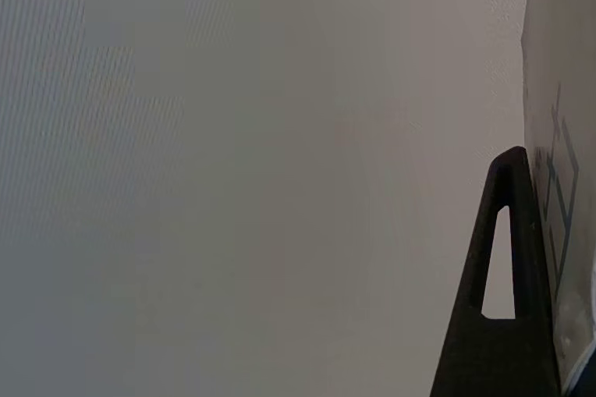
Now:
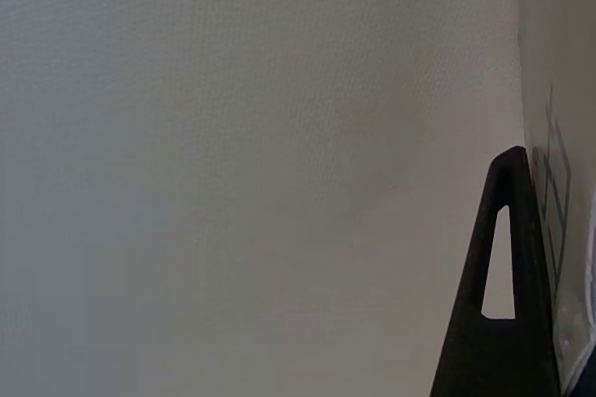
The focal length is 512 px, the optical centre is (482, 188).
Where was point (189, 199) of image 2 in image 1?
[465, 60]
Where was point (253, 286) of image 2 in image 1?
[467, 142]
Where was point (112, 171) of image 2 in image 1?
[437, 30]
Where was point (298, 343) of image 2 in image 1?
[470, 202]
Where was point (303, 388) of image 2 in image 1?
[456, 249]
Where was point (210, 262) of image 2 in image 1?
[454, 116]
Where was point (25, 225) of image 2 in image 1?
[376, 64]
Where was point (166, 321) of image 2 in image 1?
[409, 166]
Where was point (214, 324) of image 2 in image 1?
[433, 174]
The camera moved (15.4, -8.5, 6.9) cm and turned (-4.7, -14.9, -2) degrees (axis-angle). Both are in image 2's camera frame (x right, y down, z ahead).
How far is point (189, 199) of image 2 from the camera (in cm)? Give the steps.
In image 1: (465, 60)
Lens distortion: small
Corrected for the turn = (465, 60) rotated by (4.7, 14.9, 2) degrees = (607, 12)
Parallax in x = 607 - 189 = 418 px
Pixels from centre = 607 - 482 = 125 px
Depth = (focal length * move right - pixels from centre * move ahead) / parallax = (512 * 15.4 - 125 * 6.9) / 418 = (7884.8 - 862.5) / 418 = 7022.3 / 418 = 16.8 cm
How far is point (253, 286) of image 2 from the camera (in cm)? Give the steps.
In image 1: (467, 142)
Lens distortion: small
Corrected for the turn = (467, 142) rotated by (4.7, 14.9, 2) degrees = (605, 99)
Parallax in x = 605 - 253 = 352 px
Pixels from centre = 605 - 482 = 123 px
Depth = (focal length * move right - pixels from centre * move ahead) / parallax = (512 * 15.4 - 123 * 6.9) / 352 = (7884.8 - 848.7) / 352 = 7036.1 / 352 = 20.0 cm
